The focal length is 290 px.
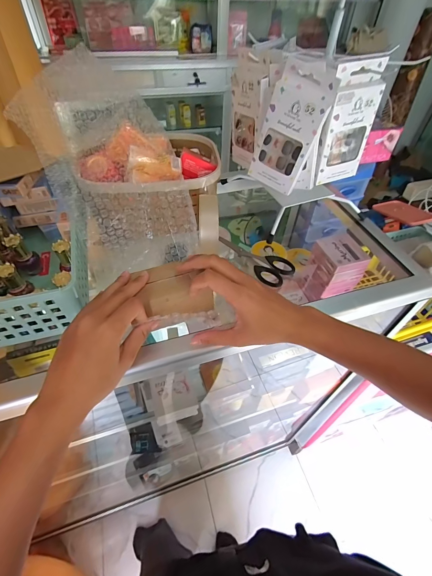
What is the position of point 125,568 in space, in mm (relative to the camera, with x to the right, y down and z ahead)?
(-307, 950, 971)

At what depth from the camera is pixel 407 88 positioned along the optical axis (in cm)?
192.6

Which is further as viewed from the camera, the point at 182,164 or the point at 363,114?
the point at 182,164

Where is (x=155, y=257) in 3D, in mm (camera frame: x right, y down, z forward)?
(-87, -44, 413)

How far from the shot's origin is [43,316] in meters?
0.317

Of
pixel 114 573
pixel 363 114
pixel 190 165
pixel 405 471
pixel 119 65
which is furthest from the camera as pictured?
pixel 119 65

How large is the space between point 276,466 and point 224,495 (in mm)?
230

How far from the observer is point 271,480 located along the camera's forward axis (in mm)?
1129

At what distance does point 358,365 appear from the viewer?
313mm

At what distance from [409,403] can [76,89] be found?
5.775 feet

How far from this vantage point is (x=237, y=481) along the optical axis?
3.693 feet

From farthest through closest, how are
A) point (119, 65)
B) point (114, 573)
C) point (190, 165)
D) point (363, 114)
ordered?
point (119, 65)
point (114, 573)
point (190, 165)
point (363, 114)

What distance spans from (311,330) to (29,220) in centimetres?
43.3

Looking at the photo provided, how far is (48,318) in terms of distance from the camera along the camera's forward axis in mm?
322

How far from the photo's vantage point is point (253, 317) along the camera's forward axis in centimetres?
30.5

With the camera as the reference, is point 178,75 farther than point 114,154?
Yes

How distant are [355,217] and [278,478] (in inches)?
42.30

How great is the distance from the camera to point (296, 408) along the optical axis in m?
0.783

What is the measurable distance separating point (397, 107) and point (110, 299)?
2.520m

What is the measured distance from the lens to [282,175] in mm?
395

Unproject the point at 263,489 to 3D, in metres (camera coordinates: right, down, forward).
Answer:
(0.184, 0.782, 1.111)

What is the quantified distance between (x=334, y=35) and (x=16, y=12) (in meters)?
1.248
